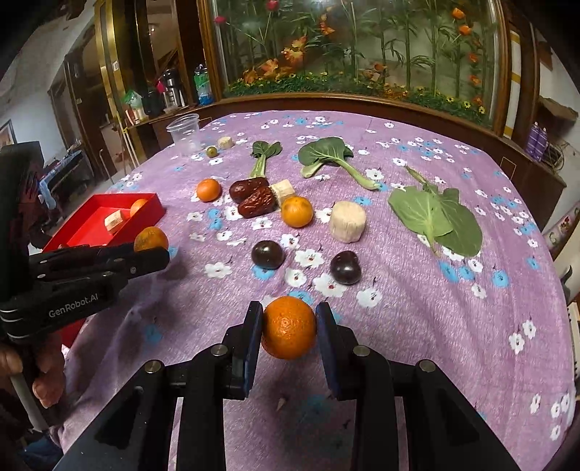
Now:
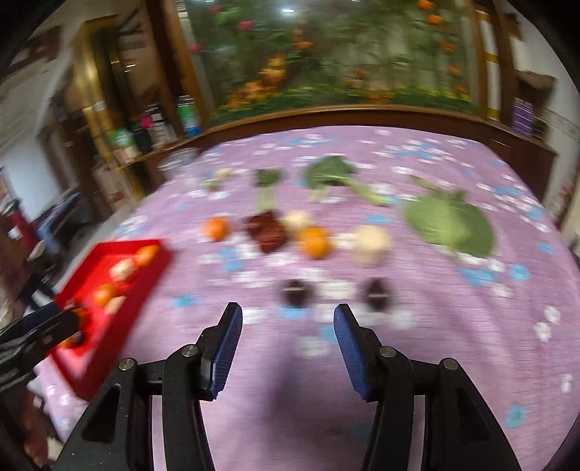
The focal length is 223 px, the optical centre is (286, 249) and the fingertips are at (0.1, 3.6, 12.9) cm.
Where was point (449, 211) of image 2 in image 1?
[437, 205]
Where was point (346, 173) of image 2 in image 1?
[343, 155]
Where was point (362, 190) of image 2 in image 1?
[354, 172]
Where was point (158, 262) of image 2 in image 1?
[148, 215]
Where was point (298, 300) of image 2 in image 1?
[269, 261]
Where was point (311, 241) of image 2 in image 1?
[292, 210]
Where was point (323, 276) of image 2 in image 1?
[297, 244]
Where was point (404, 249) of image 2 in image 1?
[384, 231]
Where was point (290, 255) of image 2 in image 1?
[271, 221]
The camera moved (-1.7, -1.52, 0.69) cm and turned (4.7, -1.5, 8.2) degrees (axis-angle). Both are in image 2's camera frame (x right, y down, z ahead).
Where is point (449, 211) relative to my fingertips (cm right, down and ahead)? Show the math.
Same point in image 1: (437, 205)
Lens distortion: too large to triangulate
Estimated depth: about 21.0 cm
Right of the camera: about 19.3 cm
Down from the camera: about -4.5 cm
From the fingertips = (right, down, depth) - fingertips = (19.3, -4.5, 21.0) - (0.1, 3.6, 12.9) = (19.2, -8.1, 8.1) cm
Is that point where the fingertips would close? no
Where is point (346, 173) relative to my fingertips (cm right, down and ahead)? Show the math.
Same point in image 1: (343, 155)
Lens distortion: too large to triangulate
Estimated depth: about 31.7 cm
Right of the camera: about 9.1 cm
Down from the camera: about -11.7 cm
From the fingertips = (right, down, depth) - fingertips = (9.1, -11.7, 31.7) - (0.1, 3.6, 12.9) = (9.0, -15.3, 18.8) cm
Is that point where the fingertips would close? no
